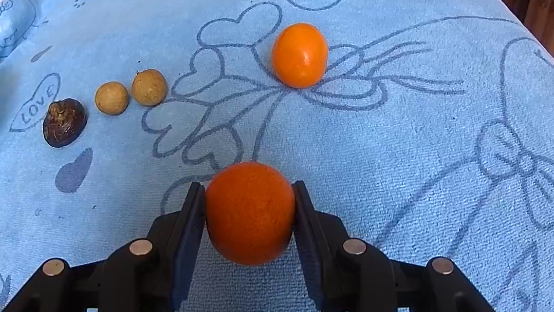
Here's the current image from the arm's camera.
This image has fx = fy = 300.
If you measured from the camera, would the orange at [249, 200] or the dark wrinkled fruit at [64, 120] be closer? the orange
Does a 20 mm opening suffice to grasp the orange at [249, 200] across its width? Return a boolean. false
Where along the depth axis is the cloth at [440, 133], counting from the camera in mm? 141 mm
